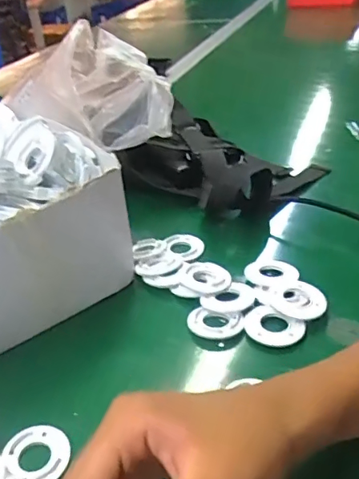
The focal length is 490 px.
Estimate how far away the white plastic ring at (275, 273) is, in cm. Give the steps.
Endpoints: (243, 273), (299, 273)
Actual size: about 4.7 cm
Size in pixels = 299 - 243 = 56 px
Depth = focal length * actual size / size in pixels = 490 * 4.7 / 56 = 41.1 cm
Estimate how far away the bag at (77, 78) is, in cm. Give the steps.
Endpoints: (24, 80), (171, 134)
Actual size: about 17.7 cm
Size in pixels = sqrt((171 - 24)^2 + (134 - 80)^2) = 157 px
Depth = focal length * actual size / size in pixels = 490 * 17.7 / 157 = 55.2 cm
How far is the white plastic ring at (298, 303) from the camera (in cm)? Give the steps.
Endpoints: (271, 290), (326, 310)
Actual size: about 4.6 cm
Size in pixels = sqrt((326 - 271)^2 + (310 - 290)^2) = 59 px
Depth = focal length * actual size / size in pixels = 490 * 4.6 / 59 = 38.2 cm
